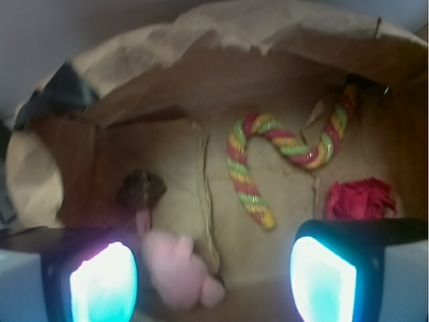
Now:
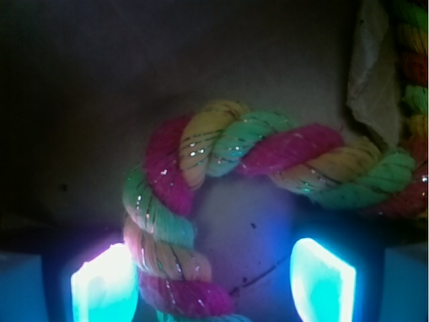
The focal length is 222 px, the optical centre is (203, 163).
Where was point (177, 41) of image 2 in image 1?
[262, 91]
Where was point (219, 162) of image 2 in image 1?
[261, 129]
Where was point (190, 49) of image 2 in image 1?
[265, 94]
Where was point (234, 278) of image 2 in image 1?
[250, 164]
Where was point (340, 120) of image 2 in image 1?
[299, 134]
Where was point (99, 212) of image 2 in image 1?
[219, 131]
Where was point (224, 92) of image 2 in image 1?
[269, 112]
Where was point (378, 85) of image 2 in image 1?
[314, 128]
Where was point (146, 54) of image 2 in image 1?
[252, 91]
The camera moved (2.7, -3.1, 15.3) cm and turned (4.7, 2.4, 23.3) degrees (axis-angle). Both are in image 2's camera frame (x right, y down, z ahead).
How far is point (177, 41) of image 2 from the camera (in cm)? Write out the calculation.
In image 1: (262, 91)
Lens distortion: small
Corrected for the turn = (262, 91) rotated by (-4.7, -2.4, -23.3) degrees = (223, 96)
Disparity in y = 96 − 41 = 55 px
Pixels from centre = 96 − 163 = -67 px
Depth = (focal length × move down − pixels from centre × move ahead) ÷ disparity = (222 × (-3.1) − (-67) × 15.3) ÷ 55 = (-688.2 − (-1025.1)) ÷ 55 = 336.9 ÷ 55 = 6.1 cm
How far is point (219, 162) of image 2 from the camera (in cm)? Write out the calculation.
In image 1: (261, 129)
Lens distortion: small
Corrected for the turn = (261, 129) rotated by (-4.7, -2.4, -23.3) degrees = (237, 129)
Disparity in y = 129 − 162 = -33 px
Pixels from centre = 129 − 163 = -34 px
Depth = (focal length × move down − pixels from centre × move ahead) ÷ disparity = (222 × (-3.1) − (-34) × 15.3) ÷ (-33) = (-688.2 − (-520.2)) ÷ (-33) = -168 ÷ (-33) = 5.1 cm
